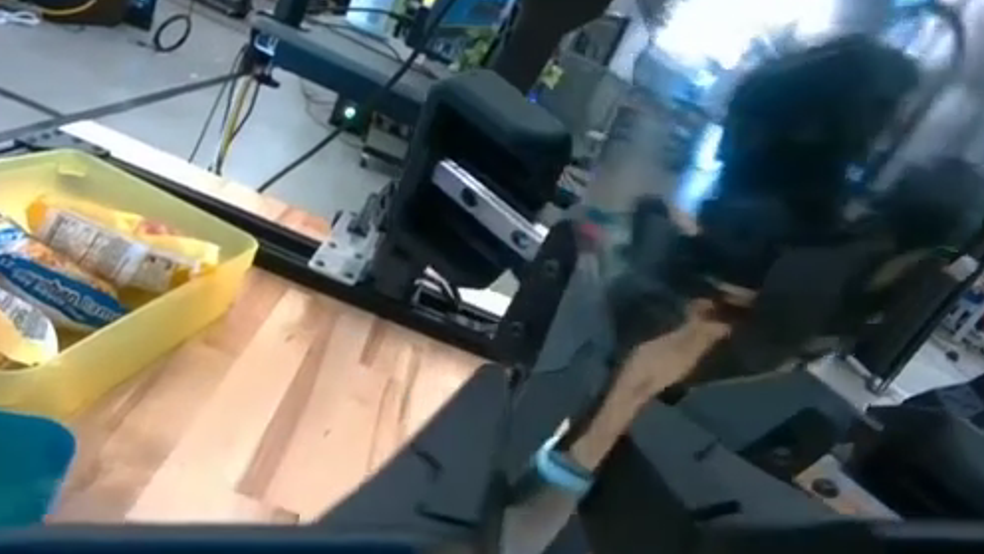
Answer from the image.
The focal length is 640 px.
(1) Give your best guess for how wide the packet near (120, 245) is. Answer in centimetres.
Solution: 4.8 cm
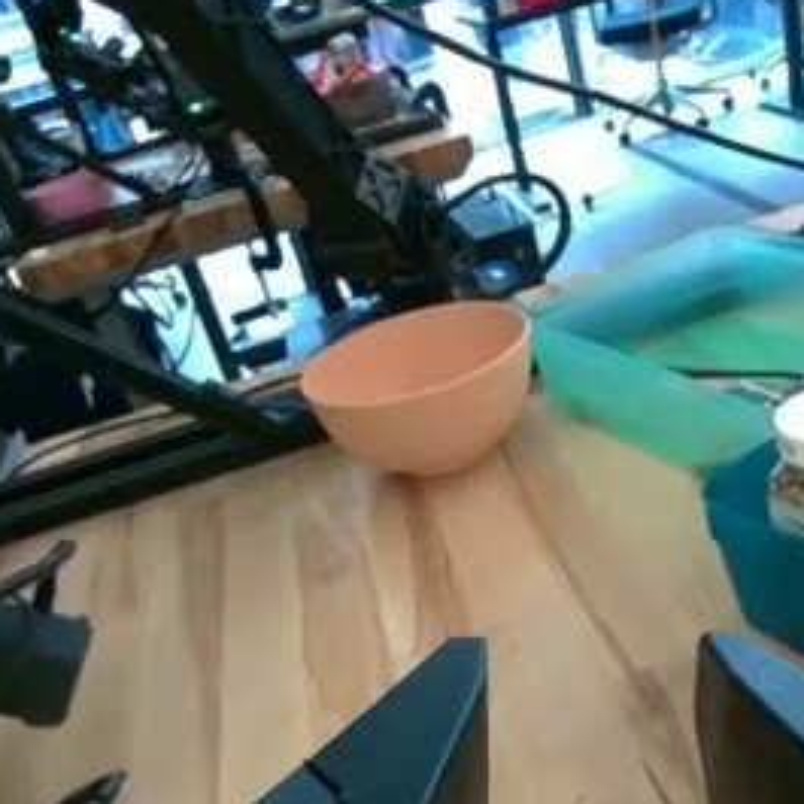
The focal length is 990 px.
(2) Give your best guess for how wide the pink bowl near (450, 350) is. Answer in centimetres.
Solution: 13.1 cm
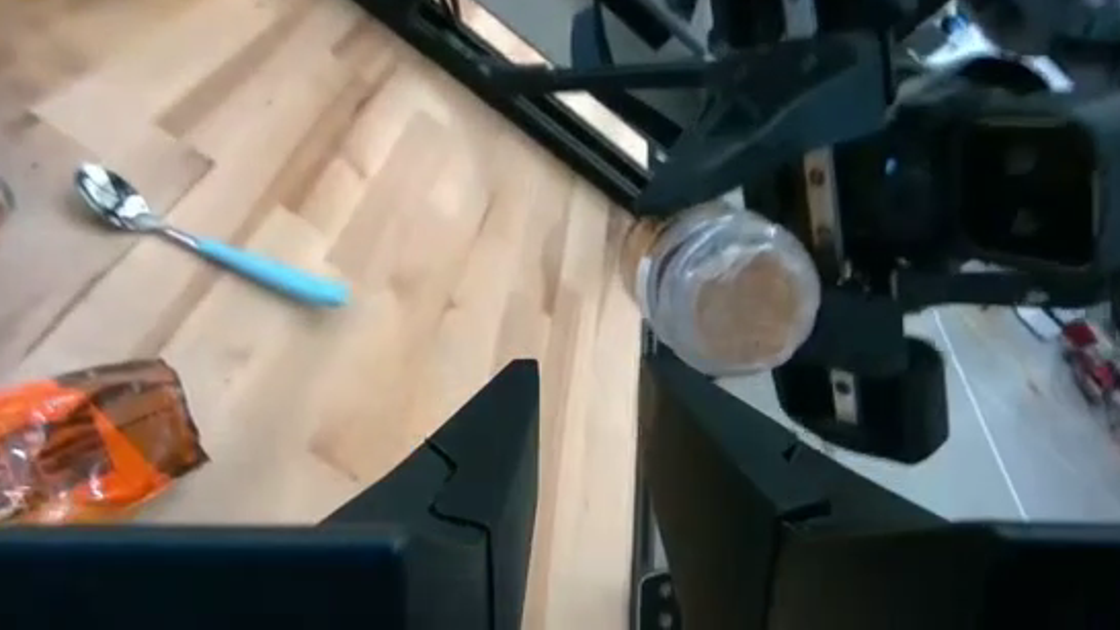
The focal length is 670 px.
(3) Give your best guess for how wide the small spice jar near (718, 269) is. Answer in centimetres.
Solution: 4.2 cm
